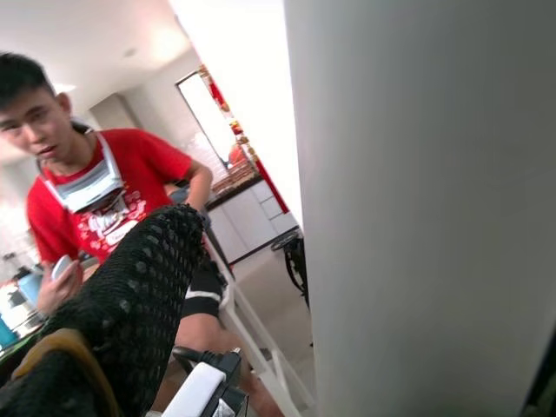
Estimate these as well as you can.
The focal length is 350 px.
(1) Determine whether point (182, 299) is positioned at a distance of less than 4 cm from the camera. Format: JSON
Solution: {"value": false}
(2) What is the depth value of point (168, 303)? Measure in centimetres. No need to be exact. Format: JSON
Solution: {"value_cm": 7}
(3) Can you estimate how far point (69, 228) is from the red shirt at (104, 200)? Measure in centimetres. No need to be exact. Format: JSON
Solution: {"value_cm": 14}
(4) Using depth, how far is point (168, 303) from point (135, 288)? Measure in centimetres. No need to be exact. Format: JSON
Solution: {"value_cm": 1}
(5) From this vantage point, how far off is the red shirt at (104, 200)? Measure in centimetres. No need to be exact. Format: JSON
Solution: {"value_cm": 98}
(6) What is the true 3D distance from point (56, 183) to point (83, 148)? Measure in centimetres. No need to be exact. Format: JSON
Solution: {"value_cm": 12}
